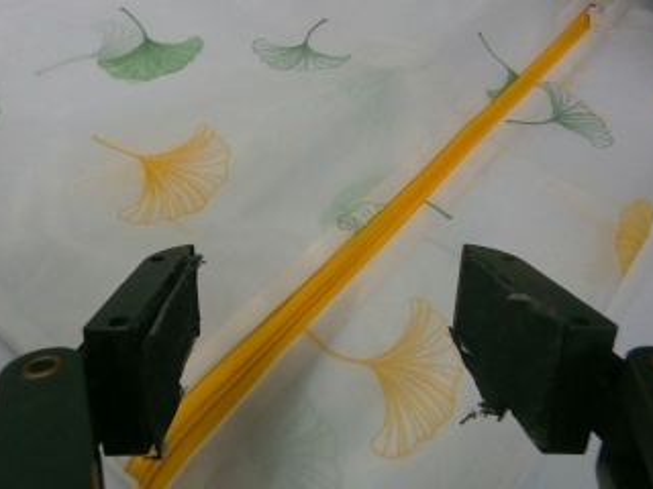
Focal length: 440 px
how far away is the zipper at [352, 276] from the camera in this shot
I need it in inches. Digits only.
7.0
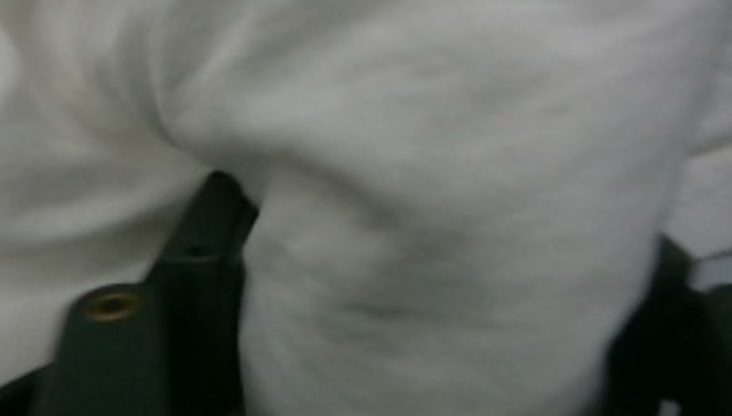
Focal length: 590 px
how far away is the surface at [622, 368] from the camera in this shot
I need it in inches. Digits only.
3.1
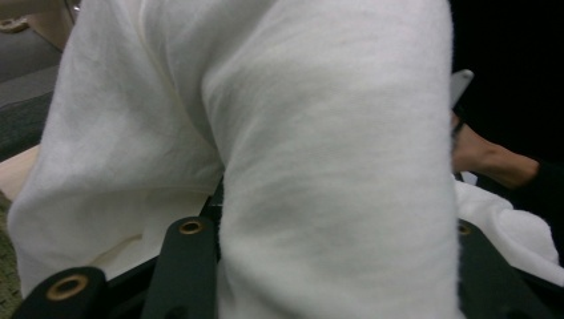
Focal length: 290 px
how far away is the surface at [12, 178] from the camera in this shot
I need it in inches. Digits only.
15.0
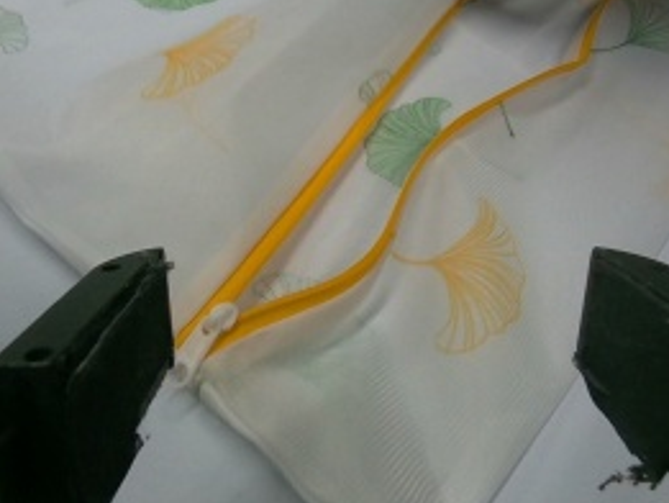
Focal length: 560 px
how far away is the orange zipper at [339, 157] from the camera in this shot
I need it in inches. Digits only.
8.5
